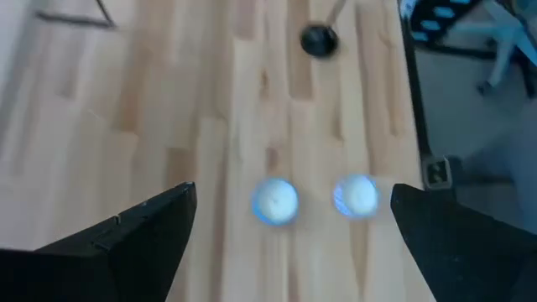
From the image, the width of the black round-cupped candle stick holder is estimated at 0.067 metres.
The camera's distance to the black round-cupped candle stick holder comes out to 0.463 metres.
